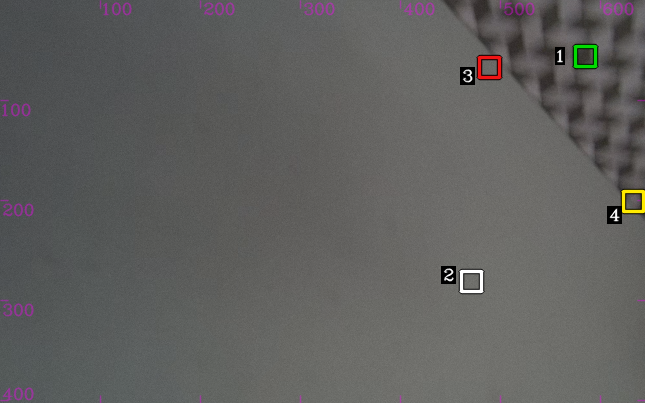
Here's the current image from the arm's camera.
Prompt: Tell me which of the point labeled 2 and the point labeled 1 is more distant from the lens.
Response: point labeled 1

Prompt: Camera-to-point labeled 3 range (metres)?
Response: 0.469

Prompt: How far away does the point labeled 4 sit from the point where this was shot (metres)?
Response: 0.535

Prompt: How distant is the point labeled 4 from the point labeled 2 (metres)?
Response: 0.347

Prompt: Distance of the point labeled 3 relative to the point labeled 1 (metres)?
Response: 0.099

